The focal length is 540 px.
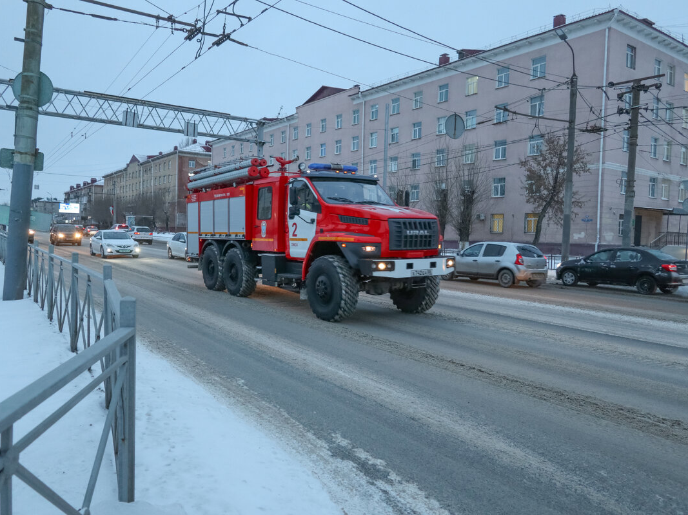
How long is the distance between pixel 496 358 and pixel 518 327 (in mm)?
2638

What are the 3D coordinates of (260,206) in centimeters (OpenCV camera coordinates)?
(-196, -118, 1250)

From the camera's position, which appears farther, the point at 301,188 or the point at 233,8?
the point at 233,8

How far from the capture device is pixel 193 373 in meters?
6.27

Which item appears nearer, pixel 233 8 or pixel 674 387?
pixel 674 387

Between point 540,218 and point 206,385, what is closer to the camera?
point 206,385

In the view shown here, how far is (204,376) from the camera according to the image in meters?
6.16

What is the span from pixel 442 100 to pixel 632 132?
23055mm

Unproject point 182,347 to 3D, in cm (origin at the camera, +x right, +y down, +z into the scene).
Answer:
(-230, 129, 759)

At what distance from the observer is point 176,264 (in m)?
23.8

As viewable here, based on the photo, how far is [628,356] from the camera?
768 cm

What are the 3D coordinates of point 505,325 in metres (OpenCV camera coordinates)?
(2.96, 1.25, 9.97)

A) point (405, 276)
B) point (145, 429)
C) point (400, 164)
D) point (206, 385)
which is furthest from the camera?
point (400, 164)

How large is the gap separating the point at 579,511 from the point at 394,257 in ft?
21.0

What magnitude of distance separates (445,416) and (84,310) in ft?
14.0

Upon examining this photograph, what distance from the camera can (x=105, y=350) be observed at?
2468 millimetres

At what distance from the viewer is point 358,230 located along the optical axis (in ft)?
31.8

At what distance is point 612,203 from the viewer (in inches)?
1327

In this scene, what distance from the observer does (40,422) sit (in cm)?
205

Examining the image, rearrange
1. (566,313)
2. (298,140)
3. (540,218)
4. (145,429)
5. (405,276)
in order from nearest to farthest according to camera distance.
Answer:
(145,429), (405,276), (566,313), (540,218), (298,140)

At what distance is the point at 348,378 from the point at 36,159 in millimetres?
7923

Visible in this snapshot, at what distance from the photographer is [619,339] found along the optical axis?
8.94m

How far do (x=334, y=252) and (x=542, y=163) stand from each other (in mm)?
25671
